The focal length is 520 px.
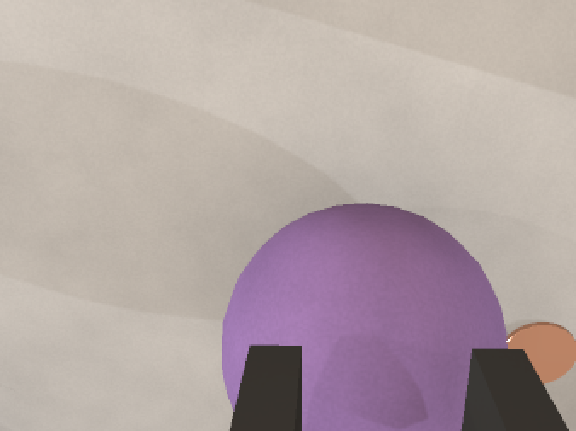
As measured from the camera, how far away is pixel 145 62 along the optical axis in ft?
0.44

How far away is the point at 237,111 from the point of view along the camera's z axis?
13.8 cm

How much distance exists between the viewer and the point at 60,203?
0.511 ft

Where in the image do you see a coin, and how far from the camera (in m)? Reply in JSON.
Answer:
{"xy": [546, 348], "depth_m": 0.161}

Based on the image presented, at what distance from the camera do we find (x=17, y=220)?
0.524 feet

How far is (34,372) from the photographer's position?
0.19 meters

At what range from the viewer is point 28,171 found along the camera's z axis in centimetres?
15.2

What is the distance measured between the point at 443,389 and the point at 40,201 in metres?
0.12

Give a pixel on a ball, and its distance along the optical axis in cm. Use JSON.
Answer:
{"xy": [368, 343], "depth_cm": 9.4}

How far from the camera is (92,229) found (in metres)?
0.16

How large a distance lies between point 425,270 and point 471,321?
1.3 centimetres

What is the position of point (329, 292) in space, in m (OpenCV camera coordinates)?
(0.008, 0.014, 0.099)

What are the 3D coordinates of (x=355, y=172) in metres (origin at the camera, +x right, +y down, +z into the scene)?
(0.019, -0.012, 0.142)

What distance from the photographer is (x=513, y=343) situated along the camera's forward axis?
0.529 feet
